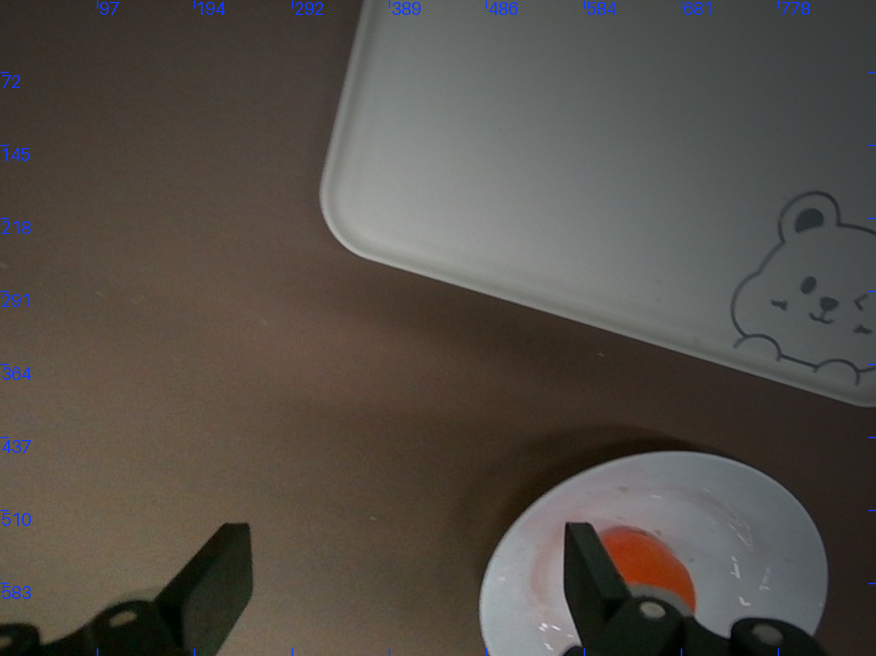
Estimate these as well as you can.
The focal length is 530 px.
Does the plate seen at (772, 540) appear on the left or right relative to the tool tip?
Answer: right
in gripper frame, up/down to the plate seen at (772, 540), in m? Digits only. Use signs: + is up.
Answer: -0.086
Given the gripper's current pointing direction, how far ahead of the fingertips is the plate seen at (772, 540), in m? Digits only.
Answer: 0.167
